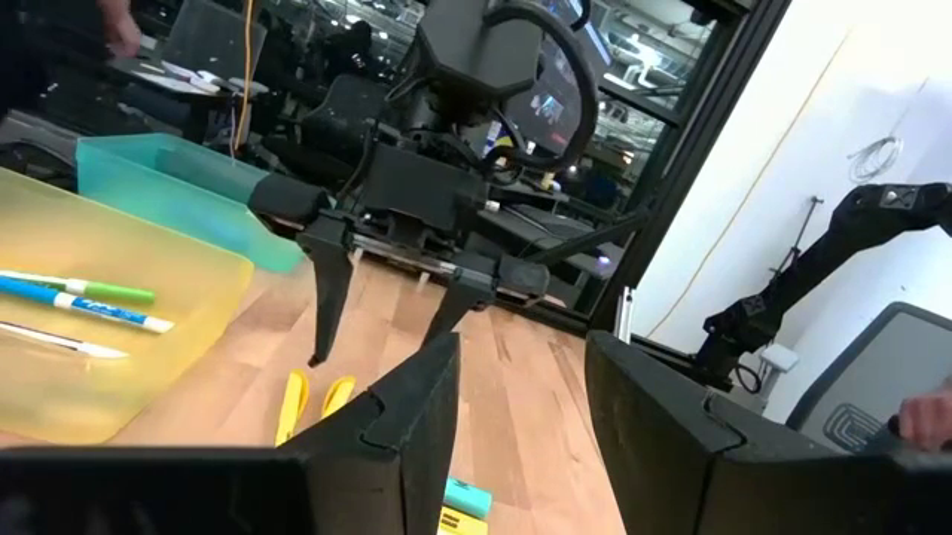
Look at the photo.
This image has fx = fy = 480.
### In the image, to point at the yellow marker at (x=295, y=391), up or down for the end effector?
Down

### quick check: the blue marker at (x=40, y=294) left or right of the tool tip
Left

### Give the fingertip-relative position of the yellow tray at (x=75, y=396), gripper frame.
227 mm to the left; 94 mm down; 119 mm forward

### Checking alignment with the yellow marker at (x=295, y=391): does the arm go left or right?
Left

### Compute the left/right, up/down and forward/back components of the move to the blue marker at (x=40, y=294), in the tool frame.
335 mm to the left; 80 mm down; 227 mm forward

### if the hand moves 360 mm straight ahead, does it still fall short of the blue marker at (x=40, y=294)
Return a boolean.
False

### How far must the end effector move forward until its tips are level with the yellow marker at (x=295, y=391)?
About 222 mm

